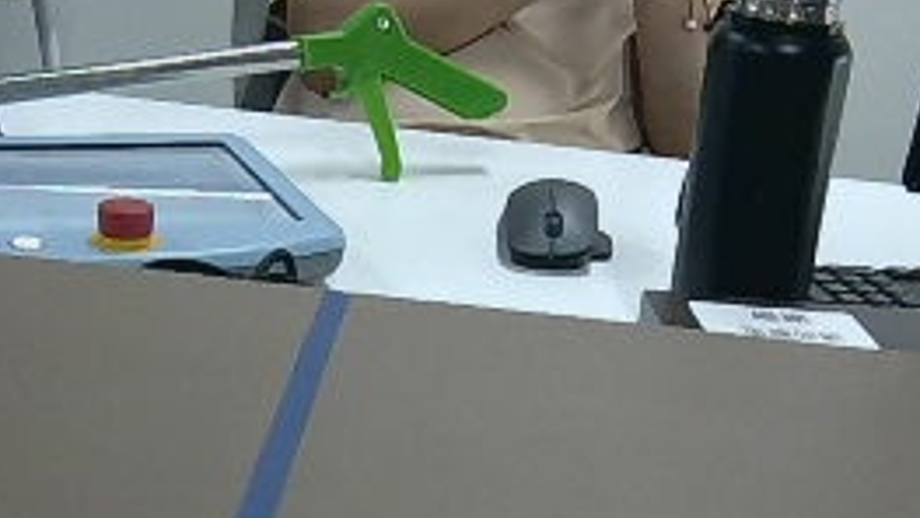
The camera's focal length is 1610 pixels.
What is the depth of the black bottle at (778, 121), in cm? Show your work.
Physical size ≈ 6.5 cm
Edge pixels: (702, 108), (837, 132)
Size in the image = √((837 − 702)² + (132 − 108)²) = 137 px
Distance from the camera = focal length × physical size / size in the image = 1610 × 6.5 / 137 = 76.4 cm
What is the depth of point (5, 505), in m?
0.421
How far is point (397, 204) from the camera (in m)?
1.076
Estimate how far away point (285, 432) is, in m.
0.485
